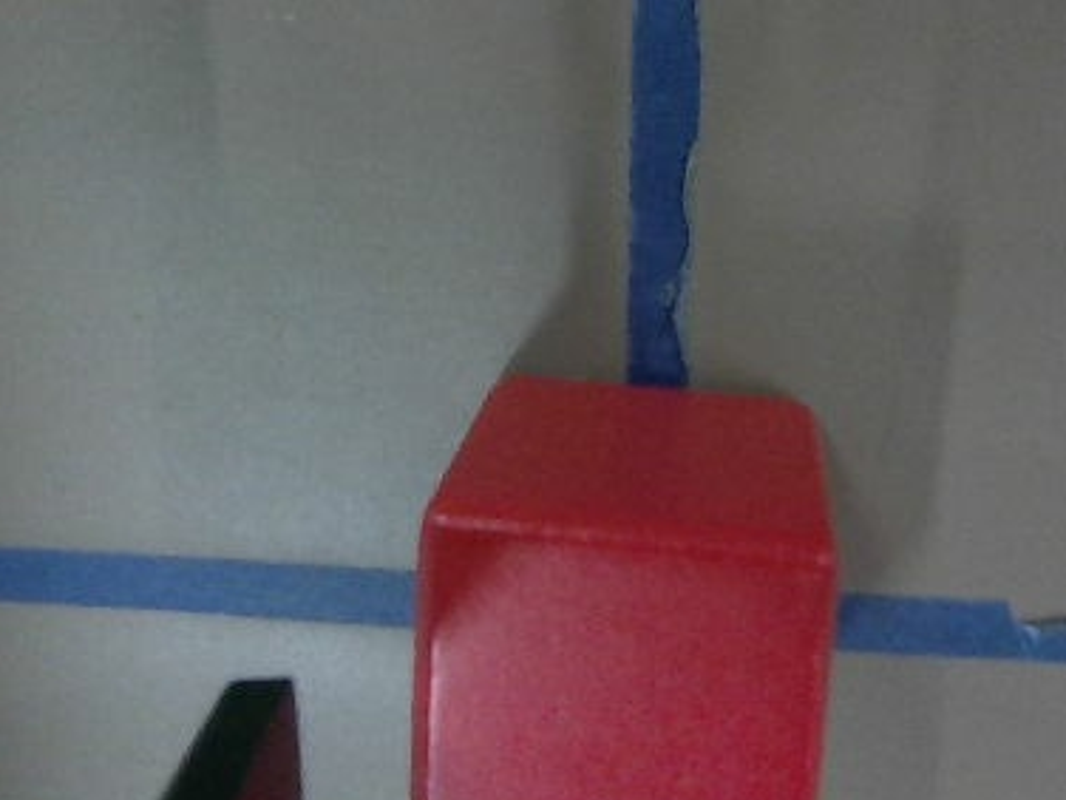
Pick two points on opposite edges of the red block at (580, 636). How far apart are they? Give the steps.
Real span ≈ 4.9 cm
Edge pixels: (420, 623), (830, 657)
Span in the image = √((830 - 420)² + (657 - 623)²) = 411 px
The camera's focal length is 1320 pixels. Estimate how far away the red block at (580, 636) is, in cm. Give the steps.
Depth = focal length · real span / span in the image = 1320 · 4.9 / 411 = 15.7 cm
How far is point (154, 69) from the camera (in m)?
0.196
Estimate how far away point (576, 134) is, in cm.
19.2
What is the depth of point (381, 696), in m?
0.216
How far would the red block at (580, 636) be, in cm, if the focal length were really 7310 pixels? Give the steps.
Depth = focal length · real span / span in the image = 7310 · 4.9 / 411 = 87.2 cm
